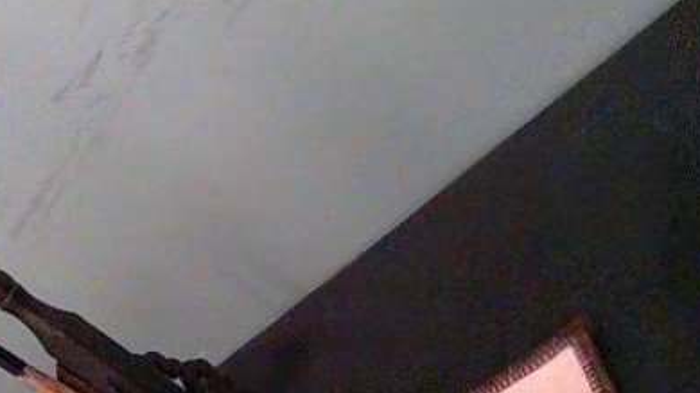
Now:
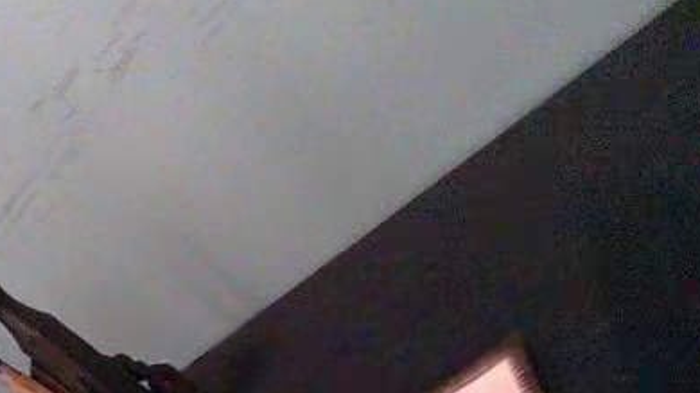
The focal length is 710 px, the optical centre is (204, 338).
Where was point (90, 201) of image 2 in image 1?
[120, 192]
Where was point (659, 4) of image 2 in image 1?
out of view
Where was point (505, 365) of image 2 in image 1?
[568, 355]
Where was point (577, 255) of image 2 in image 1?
[647, 230]
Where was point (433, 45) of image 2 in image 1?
[479, 7]
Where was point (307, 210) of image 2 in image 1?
[348, 192]
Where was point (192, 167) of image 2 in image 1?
[225, 152]
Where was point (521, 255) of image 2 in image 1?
[583, 232]
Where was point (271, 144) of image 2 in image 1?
[307, 123]
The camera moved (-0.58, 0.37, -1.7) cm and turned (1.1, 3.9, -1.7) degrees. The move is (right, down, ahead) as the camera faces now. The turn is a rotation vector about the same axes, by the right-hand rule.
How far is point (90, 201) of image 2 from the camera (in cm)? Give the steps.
In image 1: (120, 192)
Lens distortion: small
Without the rotation = (120, 192) rotated by (-1.1, -3.9, 1.7) degrees = (75, 202)
Parallax in x = 75 - 90 = -15 px
Pixels from centre = 75 - 204 = -129 px
Depth = (focal length × move right - pixels from centre × move ahead) / parallax = (710 × (-0.58) - (-129) × (-1.7)) / (-15) = (-411.8 - 219.3) / (-15) = -631.1 / (-15) = 42.1 cm
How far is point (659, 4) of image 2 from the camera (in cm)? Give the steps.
In image 1: out of view, so can't triangulate
Depth by eye ≈ 32.8 cm
